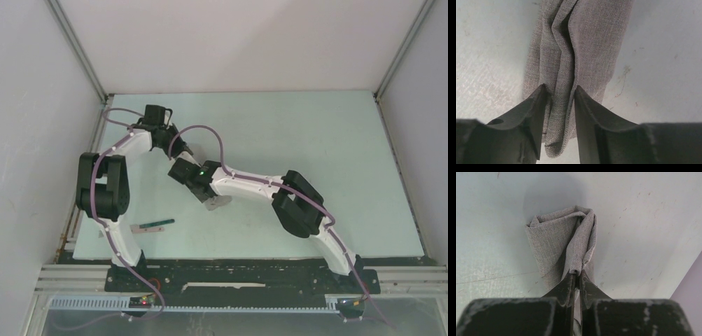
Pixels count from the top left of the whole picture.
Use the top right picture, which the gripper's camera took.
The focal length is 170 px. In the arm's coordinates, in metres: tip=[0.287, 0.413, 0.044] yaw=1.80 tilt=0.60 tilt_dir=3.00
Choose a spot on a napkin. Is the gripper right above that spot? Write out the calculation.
Napkin: at (582, 34)
Going straight down, the gripper lands at: (559, 88)
Gap right in the image ≈ 0.021 m
Gap up in the image ≈ 0.045 m
Image right, in the arm's axes = (cos(yaw), sin(yaw)) = (cos(1.80), sin(1.80)) = (-0.227, 0.974)
Image up, in the arm's axes = (-sin(yaw), cos(yaw)) = (-0.974, -0.227)
Move = gap right × image right + gap up × image up = 0.021 × (-0.227, 0.974) + 0.045 × (-0.974, -0.227) = (-0.049, 0.010) m
New position = tip + move = (0.287, 0.413) + (-0.049, 0.010) = (0.238, 0.423) m
Distance to move = √((-0.049)² + 0.010²) = 0.050 m
Lined up (within 0.02 m)? 0.050 ≥ 0.02, so no
